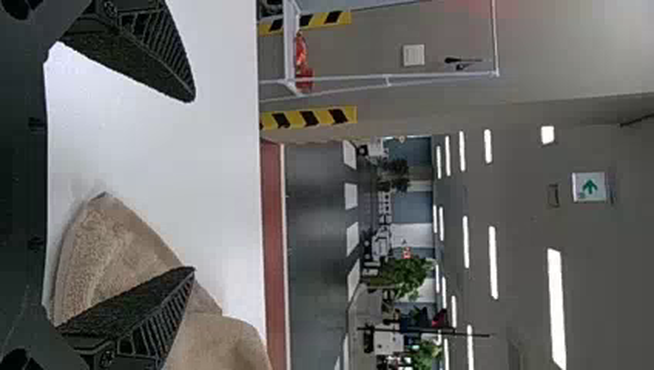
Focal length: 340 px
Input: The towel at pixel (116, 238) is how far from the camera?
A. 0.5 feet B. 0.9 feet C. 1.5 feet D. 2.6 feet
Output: B
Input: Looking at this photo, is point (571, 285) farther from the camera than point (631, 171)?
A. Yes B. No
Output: A
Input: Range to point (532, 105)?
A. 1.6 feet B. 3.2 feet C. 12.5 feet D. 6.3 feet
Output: D
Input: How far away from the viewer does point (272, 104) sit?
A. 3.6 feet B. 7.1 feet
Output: B
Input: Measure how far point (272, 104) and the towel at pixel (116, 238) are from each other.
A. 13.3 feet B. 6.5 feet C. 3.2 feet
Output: B
